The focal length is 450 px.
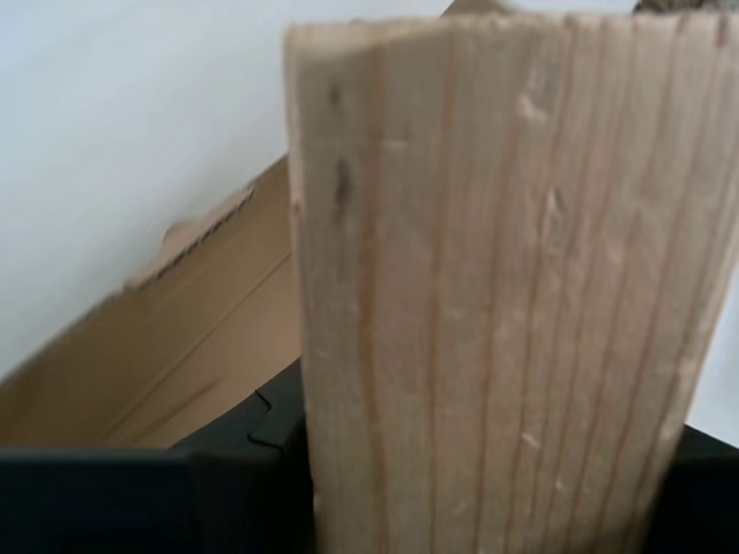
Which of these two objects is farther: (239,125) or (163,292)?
(239,125)

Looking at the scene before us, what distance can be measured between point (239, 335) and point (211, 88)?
214 millimetres

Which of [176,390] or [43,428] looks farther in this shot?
[176,390]

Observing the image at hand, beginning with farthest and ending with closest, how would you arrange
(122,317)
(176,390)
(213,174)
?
(213,174) > (176,390) > (122,317)

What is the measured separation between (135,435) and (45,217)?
15.7 cm

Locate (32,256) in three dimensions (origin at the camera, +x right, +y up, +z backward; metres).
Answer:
(-0.211, 0.016, -0.276)

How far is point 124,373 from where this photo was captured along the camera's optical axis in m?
0.22

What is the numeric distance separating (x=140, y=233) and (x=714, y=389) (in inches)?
16.67

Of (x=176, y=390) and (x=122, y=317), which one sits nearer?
(x=122, y=317)

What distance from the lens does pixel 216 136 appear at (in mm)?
343

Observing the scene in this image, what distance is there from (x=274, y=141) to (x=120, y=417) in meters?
0.22

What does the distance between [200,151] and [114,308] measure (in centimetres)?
19.3

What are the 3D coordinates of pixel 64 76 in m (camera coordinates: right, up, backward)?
(-0.235, 0.154, -0.338)

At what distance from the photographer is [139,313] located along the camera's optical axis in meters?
0.19

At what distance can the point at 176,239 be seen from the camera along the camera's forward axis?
18.8 cm

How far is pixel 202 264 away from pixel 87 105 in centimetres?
21.7

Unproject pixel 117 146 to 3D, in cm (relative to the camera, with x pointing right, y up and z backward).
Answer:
(-18.5, 9.7, -32.2)

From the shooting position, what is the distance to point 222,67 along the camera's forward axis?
14.76 inches

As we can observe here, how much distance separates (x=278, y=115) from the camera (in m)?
0.36

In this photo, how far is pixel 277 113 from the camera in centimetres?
36.5

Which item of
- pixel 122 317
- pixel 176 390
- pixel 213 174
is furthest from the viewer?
pixel 213 174

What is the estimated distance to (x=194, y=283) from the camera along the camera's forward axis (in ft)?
0.71

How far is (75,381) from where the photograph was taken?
0.611 feet
